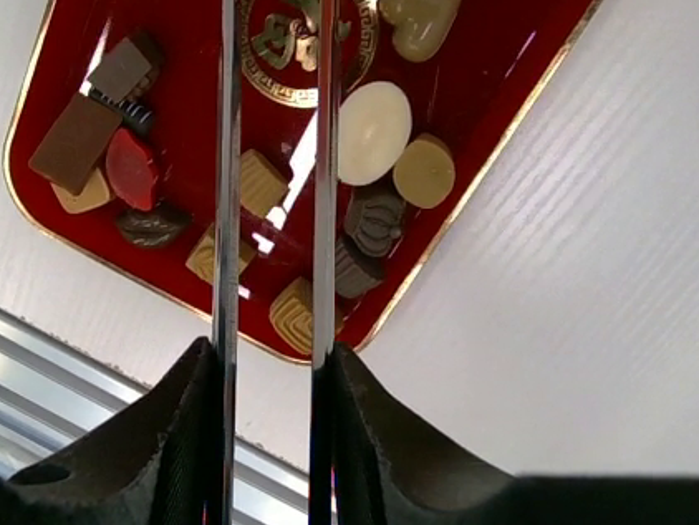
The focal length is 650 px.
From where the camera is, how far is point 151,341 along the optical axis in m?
0.301

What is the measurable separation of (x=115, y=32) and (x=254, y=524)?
0.253 metres

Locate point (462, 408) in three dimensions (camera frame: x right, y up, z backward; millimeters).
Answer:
(51, -67, -302)

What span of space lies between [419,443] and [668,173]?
20.5 cm

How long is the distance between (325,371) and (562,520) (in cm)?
9.9

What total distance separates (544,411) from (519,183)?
0.108m

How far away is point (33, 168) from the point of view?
9.21 inches

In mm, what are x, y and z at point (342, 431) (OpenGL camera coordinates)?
(-1, -27, -102)

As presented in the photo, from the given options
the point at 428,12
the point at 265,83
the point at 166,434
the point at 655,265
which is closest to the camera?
the point at 166,434

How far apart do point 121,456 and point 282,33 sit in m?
0.194

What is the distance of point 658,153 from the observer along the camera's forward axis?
25.1 cm

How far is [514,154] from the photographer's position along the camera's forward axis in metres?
0.254

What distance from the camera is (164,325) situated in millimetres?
297

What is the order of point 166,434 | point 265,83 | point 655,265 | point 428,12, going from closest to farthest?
point 166,434, point 428,12, point 265,83, point 655,265

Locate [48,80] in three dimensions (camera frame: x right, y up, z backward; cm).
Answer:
(-11.5, 7.0, -23.9)

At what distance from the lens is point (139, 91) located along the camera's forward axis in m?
0.238

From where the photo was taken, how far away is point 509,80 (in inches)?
9.39

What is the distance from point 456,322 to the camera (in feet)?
0.935

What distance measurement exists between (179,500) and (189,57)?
0.662 ft

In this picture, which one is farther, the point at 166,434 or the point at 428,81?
the point at 428,81

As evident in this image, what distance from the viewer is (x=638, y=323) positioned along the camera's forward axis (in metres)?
0.279

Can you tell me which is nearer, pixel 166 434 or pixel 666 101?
pixel 166 434

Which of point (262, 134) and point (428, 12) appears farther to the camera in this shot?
point (262, 134)
